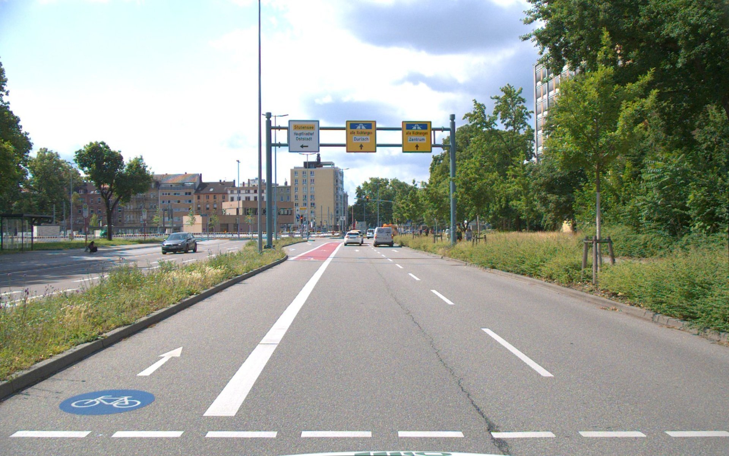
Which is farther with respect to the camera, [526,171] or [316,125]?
[526,171]

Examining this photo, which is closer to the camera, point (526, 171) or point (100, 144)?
point (526, 171)

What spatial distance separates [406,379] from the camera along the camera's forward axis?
6.19m

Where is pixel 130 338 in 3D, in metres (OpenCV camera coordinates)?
(-3.16, 1.42, 8.05)

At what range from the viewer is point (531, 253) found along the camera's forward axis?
1835 cm

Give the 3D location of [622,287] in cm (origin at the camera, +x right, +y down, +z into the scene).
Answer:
(486, 115, 1180)

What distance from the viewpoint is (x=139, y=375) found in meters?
6.15

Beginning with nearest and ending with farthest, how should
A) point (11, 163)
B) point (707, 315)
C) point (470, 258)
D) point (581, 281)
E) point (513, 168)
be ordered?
point (707, 315) < point (581, 281) < point (470, 258) < point (11, 163) < point (513, 168)

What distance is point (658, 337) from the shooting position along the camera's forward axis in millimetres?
8690

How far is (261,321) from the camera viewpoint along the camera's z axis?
9702mm

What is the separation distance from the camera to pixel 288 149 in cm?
3493

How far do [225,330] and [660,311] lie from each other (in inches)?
281

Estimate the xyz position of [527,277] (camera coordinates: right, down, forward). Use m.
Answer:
(4.53, 1.47, 17.67)

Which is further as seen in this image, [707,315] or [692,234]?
[692,234]

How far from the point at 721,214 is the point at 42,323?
19650 mm

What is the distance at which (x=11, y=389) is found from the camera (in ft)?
17.6

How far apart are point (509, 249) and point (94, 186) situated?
2435 inches

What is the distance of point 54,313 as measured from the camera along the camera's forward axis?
9.07 m

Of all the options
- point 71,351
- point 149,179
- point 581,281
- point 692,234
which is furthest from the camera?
point 149,179

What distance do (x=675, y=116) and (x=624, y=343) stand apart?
884 inches

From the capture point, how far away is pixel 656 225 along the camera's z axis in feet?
77.8

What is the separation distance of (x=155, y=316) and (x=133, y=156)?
67921mm

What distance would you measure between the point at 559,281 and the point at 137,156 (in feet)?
216
